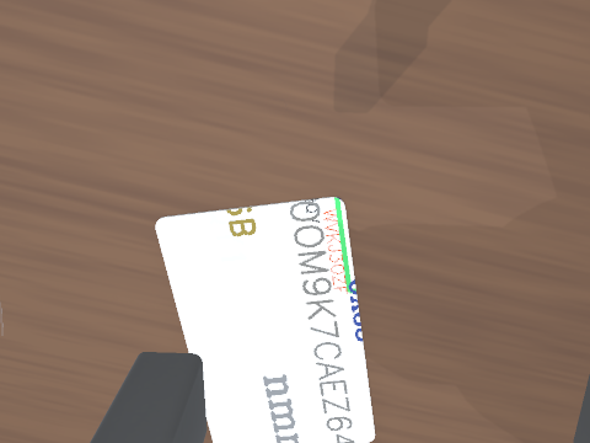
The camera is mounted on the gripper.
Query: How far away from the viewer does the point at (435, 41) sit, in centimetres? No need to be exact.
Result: approximately 13 centimetres
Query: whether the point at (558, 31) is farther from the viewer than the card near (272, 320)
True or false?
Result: false
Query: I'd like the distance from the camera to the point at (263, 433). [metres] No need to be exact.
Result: approximately 0.18 metres
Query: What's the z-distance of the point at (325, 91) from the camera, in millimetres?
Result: approximately 141 millimetres
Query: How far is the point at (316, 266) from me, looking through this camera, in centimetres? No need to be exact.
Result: approximately 16 centimetres
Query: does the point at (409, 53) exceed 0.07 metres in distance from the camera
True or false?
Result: true
